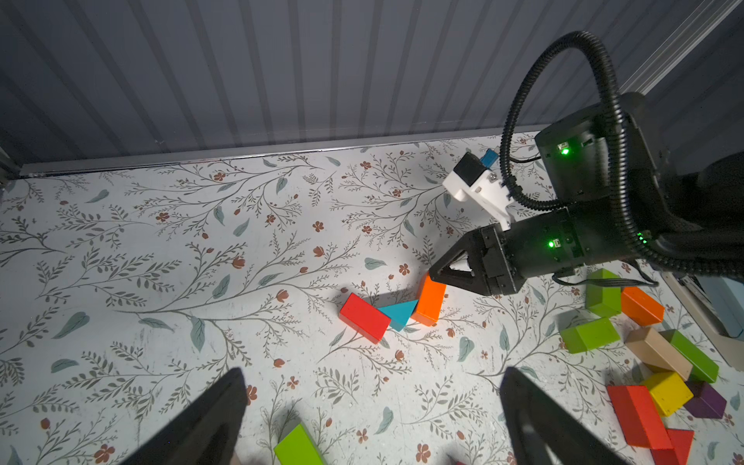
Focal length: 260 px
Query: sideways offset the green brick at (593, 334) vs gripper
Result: right 11.7 inches
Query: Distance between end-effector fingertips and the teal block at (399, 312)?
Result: about 9.2 inches
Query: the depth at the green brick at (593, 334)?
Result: about 13.7 inches
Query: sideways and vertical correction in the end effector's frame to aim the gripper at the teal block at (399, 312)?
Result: right 1.3 inches; down 5.6 inches
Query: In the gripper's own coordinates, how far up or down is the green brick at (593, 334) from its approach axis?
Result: down 7.3 inches
